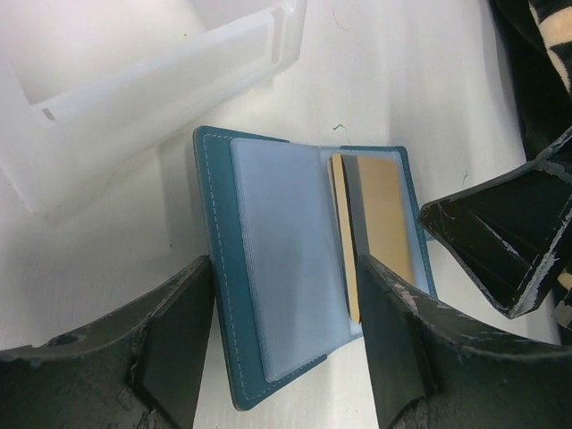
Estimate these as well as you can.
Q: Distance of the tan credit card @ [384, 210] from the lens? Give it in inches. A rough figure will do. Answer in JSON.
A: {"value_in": 9}
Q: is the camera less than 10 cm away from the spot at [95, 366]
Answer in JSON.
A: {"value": true}
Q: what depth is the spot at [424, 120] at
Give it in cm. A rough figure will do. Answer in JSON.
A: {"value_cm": 28}
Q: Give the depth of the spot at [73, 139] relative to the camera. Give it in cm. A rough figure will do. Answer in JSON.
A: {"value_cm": 10}
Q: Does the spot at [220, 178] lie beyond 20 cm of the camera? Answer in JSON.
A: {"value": false}
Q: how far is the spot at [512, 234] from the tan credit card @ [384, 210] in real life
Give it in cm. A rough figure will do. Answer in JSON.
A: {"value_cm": 7}
